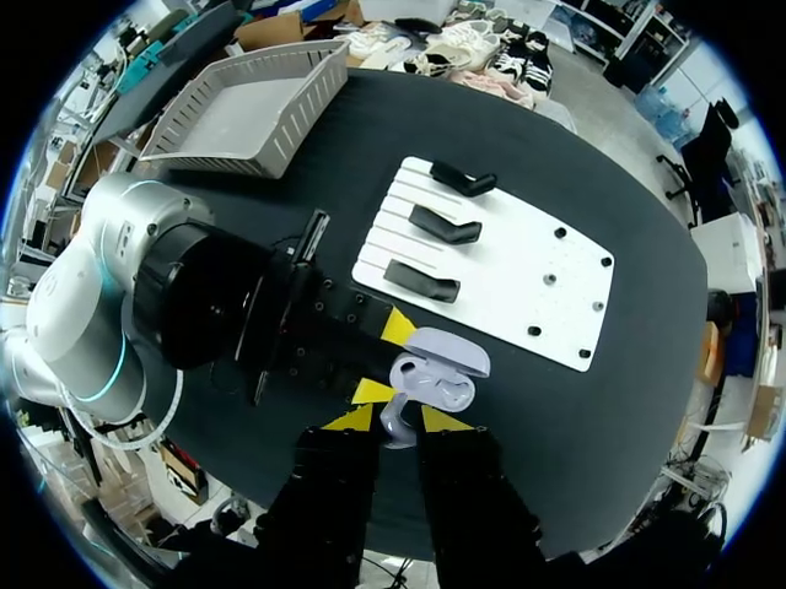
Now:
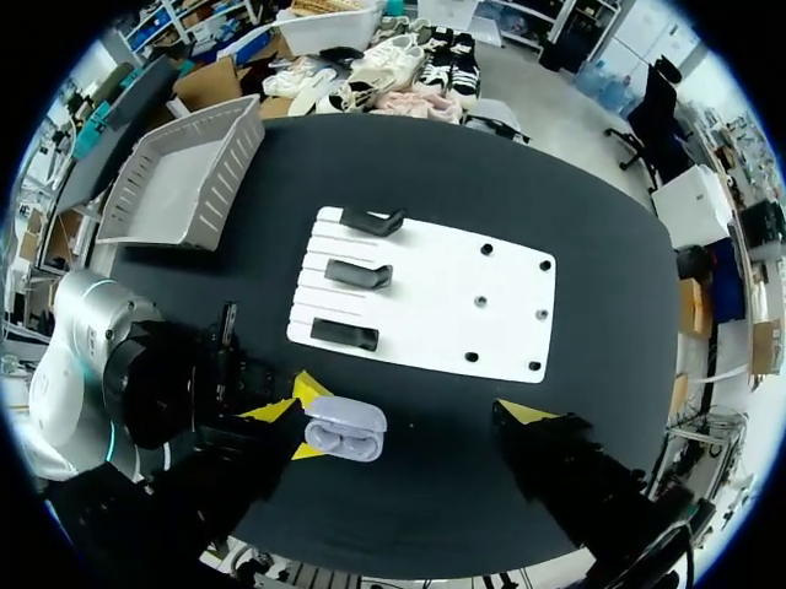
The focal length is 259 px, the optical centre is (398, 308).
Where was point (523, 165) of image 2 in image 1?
[595, 165]
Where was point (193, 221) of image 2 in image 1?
[267, 141]
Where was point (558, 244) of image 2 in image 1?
[618, 246]
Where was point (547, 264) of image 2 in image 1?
[608, 261]
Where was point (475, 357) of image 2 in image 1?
[538, 332]
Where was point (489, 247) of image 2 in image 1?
[563, 231]
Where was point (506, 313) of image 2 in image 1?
[569, 297]
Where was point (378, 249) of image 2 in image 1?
[462, 208]
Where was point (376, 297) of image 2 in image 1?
[454, 253]
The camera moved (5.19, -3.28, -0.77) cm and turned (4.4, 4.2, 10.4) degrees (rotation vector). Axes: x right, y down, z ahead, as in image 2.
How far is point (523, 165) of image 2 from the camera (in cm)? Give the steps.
Match in image 1: (595, 165)
Lens distortion: too large to triangulate
Depth ≈ 31.0 cm
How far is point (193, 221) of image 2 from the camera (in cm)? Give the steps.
Match in image 1: (267, 141)
Lens distortion: too large to triangulate
Depth ≈ 21.8 cm
